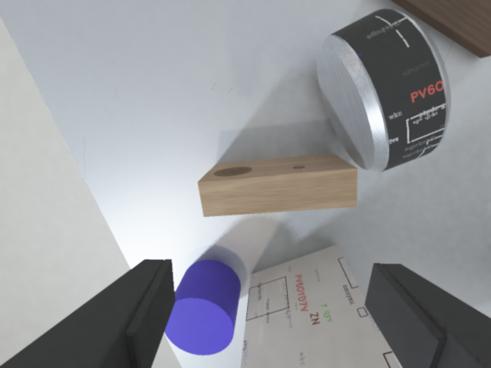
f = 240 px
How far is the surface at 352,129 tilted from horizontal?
~90°
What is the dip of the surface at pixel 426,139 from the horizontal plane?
~36°
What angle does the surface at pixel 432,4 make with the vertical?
~90°
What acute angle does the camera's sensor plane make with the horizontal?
~17°
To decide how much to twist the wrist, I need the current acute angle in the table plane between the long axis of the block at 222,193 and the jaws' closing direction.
~8°
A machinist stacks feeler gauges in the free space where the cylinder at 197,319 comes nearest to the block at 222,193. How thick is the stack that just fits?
~7.2cm
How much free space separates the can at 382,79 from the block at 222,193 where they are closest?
~0.6cm
